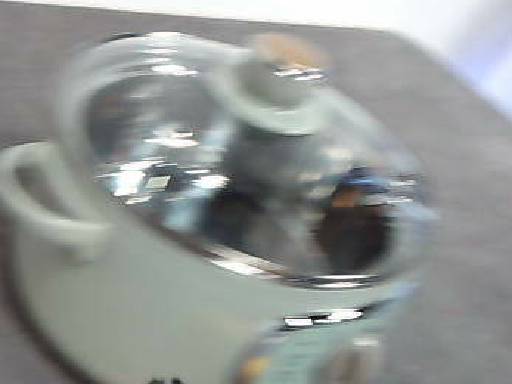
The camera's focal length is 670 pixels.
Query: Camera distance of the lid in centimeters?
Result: From the lens, the lid is about 41.1cm away.
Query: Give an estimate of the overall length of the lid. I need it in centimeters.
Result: Measured end to end, the lid is approximately 23.3cm.
